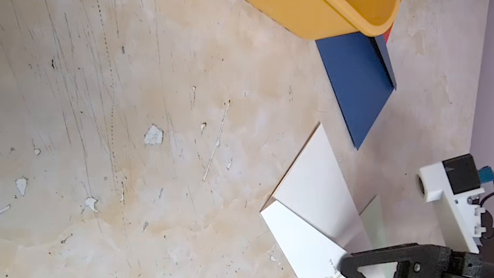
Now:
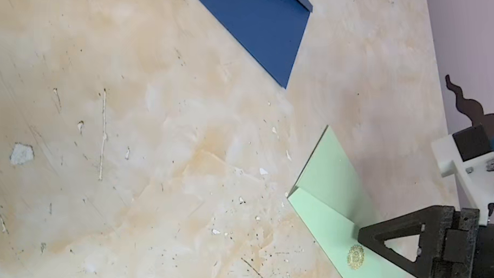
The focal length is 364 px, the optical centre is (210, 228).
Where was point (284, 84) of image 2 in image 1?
[357, 146]
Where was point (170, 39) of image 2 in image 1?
[288, 75]
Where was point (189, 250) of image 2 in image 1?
[249, 267]
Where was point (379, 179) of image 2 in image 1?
hidden
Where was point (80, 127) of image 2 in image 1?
[203, 128]
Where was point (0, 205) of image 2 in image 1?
[125, 176]
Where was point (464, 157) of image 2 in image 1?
moved
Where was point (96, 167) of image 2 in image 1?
[204, 168]
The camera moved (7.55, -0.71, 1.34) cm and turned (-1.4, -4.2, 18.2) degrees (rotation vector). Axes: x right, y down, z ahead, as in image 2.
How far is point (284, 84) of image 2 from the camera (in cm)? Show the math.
Same point in image 1: (357, 146)
Lens distortion: small, but non-square pixels can throw off triangulation
Depth ≈ 35.9 cm
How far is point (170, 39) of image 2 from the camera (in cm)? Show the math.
Same point in image 1: (288, 75)
Lens distortion: small, but non-square pixels can throw off triangulation
Depth ≈ 28.2 cm
